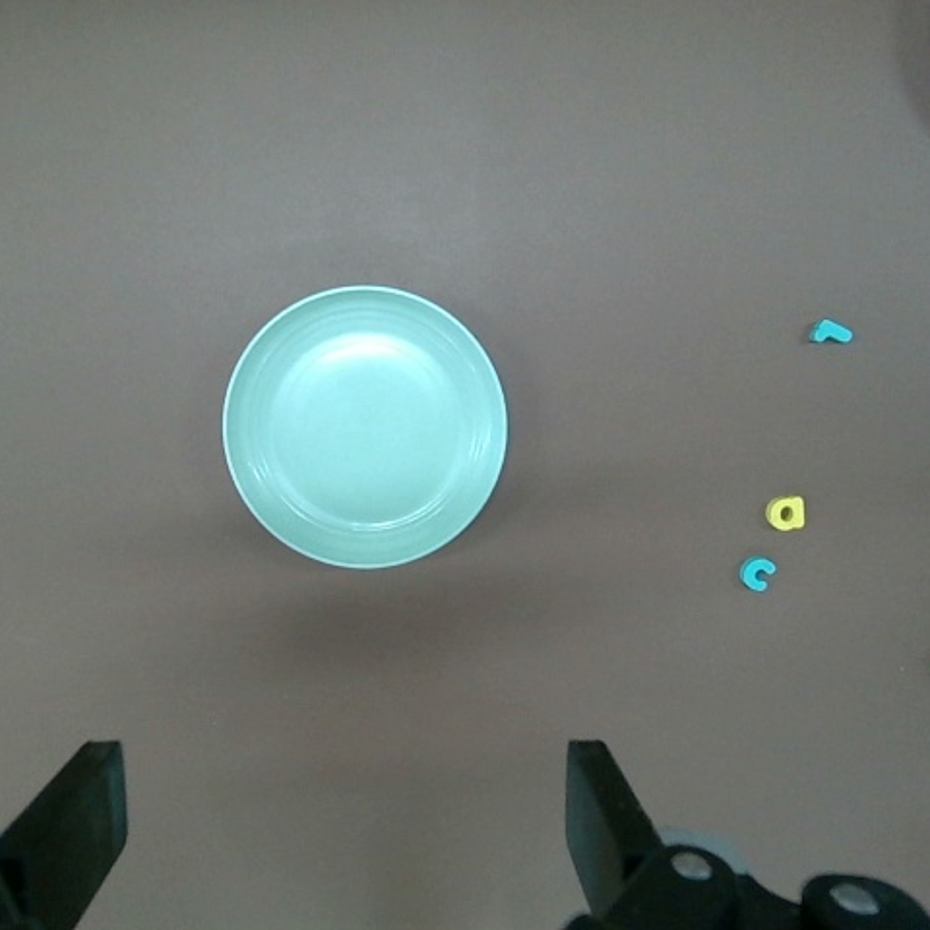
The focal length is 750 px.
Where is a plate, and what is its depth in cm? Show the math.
Position in the image: (365, 402)
Edge pixels: (223, 427), (506, 427)
Size in the image = 506 - 223 = 283 px
Physical size ~ 19.7 cm
Distance = focal length * physical size / size in the image = 750 * 19.7 / 283 = 52.2 cm
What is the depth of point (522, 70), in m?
0.509
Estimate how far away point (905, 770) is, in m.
0.597
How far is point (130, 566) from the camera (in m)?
0.564
